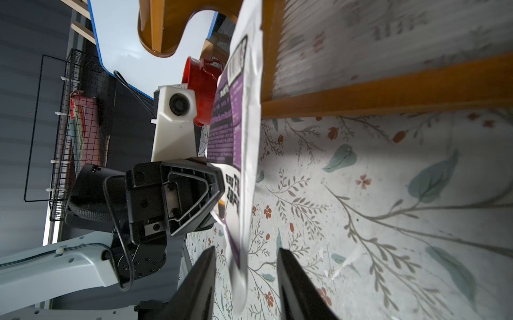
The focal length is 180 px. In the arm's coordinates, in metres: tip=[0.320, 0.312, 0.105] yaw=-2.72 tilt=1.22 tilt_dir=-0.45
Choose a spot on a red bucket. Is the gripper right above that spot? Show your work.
Red bucket: at (202, 74)
Spot straight below the gripper: (355, 249)
Offset right in the image ~ -0.120 m
Offset up in the image ~ 0.205 m
Image right, in the arm's axes = (cos(yaw), sin(yaw)) = (cos(-2.72), sin(-2.72)) = (-0.912, -0.409)
Image up, in the arm's axes = (-sin(yaw), cos(yaw)) = (0.409, -0.912)
Move = offset right * image right + offset up * image up = -0.120 * (-0.912, -0.409) + 0.205 * (0.409, -0.912) = (0.193, -0.138) m
New position = tip + move = (0.320, 0.312) + (0.193, -0.138) = (0.513, 0.174) m
Length of the move = sqrt(0.193**2 + (-0.138)**2) = 0.237 m
Lined up (within 0.02 m)? 0.237 >= 0.02, so no
